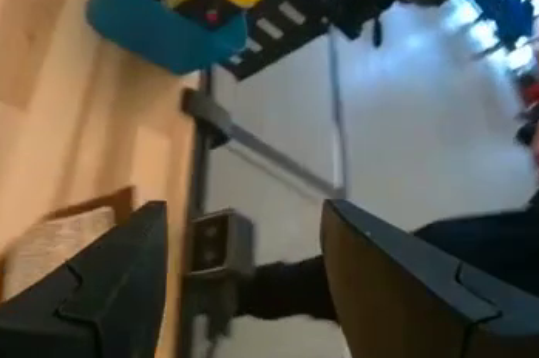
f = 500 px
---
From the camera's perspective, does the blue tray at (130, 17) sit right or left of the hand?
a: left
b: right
a
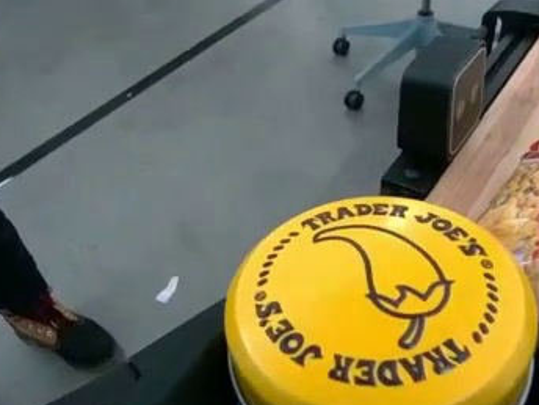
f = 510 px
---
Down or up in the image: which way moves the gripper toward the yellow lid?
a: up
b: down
a
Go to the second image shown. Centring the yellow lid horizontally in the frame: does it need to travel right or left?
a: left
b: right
a
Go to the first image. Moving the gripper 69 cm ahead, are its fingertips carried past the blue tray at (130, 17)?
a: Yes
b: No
a
